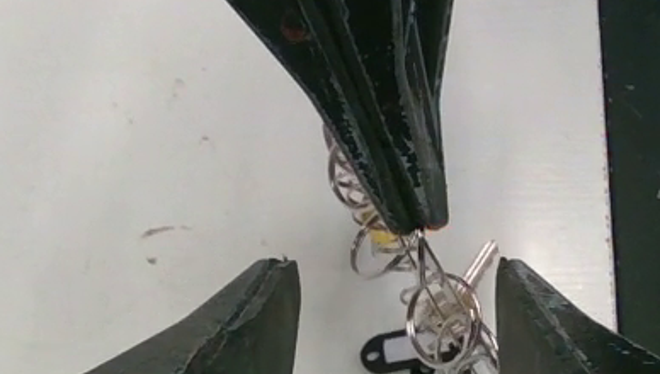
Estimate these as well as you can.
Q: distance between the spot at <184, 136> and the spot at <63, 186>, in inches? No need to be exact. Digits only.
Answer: 3
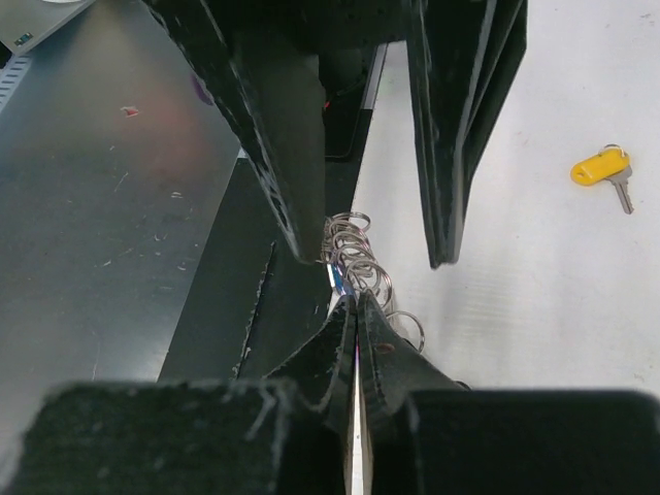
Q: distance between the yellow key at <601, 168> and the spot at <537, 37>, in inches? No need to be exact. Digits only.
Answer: 7
